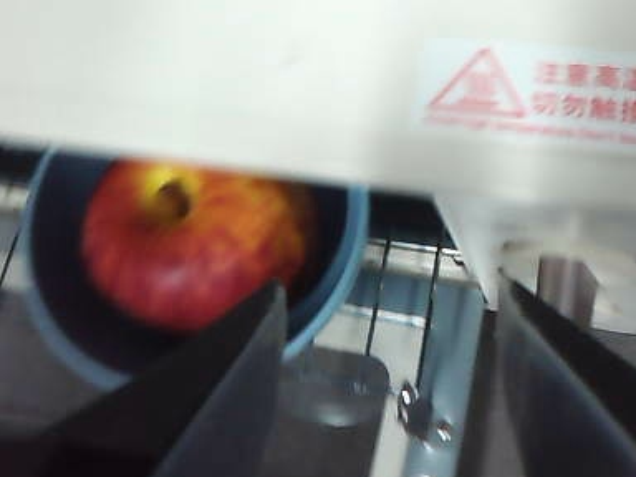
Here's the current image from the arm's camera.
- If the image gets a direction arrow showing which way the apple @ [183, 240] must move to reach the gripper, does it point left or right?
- right
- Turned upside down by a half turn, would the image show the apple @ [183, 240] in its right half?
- yes
